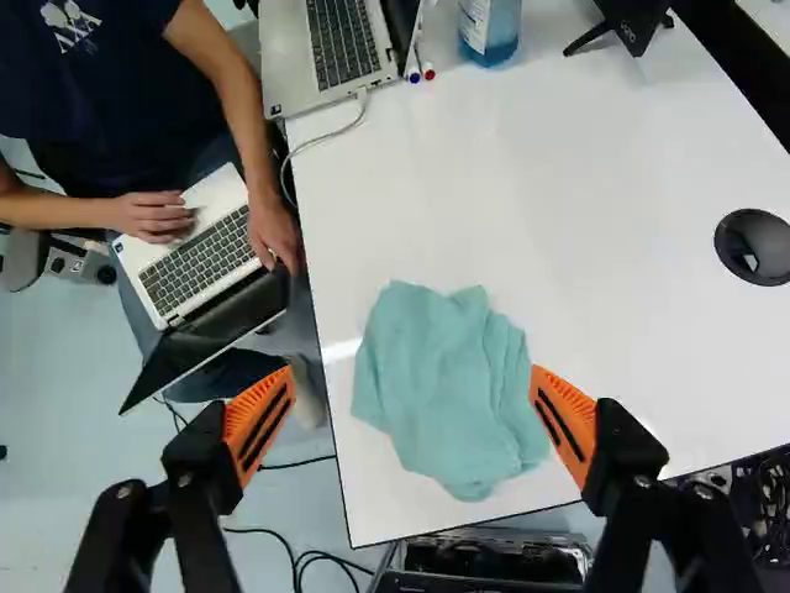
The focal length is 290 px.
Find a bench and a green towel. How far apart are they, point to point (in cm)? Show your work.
Bench: pixel (591, 222), depth ≈ 33.9 cm
Green towel: pixel (449, 389), depth ≈ 27.2 cm
Difference across the image ≈ 24.6 cm
Depth difference = 33.9 − 27.2 = 6.7 cm
Total distance = √(difference across the image² + depth difference²) = √(24.6² + 6.7²) = 25.5 cm
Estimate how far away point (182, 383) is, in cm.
61.0
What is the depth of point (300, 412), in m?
1.098
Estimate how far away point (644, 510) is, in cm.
9.2
